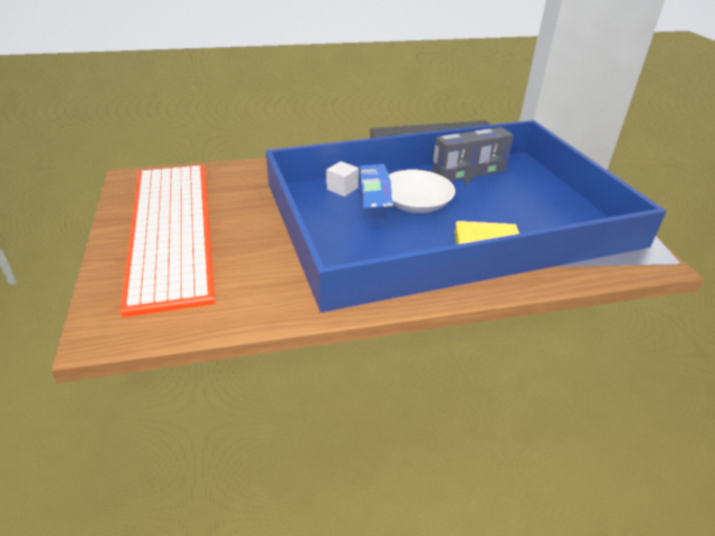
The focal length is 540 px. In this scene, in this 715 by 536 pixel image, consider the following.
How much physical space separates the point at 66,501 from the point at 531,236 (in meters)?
1.449

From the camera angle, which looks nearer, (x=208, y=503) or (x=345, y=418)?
(x=208, y=503)

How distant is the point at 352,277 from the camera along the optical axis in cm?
77.6

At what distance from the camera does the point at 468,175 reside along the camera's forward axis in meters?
1.125

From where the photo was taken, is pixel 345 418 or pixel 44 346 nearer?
pixel 345 418

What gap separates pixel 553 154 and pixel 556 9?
1.077 meters

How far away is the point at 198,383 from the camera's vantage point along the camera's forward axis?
1857 millimetres

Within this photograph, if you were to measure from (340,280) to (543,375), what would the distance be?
1.392m

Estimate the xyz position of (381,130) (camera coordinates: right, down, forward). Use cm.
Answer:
(12.4, -71.0, 280.1)

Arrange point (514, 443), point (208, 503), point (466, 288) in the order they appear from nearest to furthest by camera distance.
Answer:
point (466, 288) < point (208, 503) < point (514, 443)

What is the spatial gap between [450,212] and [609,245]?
0.915 ft

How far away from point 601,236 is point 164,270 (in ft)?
2.309

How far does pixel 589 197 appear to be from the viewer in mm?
1068

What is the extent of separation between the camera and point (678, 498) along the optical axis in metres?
1.571

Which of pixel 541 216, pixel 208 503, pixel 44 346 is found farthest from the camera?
pixel 44 346

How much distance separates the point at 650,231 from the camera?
3.048 feet

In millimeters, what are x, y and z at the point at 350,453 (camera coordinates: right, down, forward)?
(-22, 566, 1657)

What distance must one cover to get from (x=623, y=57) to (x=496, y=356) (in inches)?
49.10

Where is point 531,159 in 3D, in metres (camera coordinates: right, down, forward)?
(0.388, -0.243, 1.215)

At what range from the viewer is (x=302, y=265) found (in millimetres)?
875

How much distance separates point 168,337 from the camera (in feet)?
2.465

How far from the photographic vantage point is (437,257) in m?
0.805
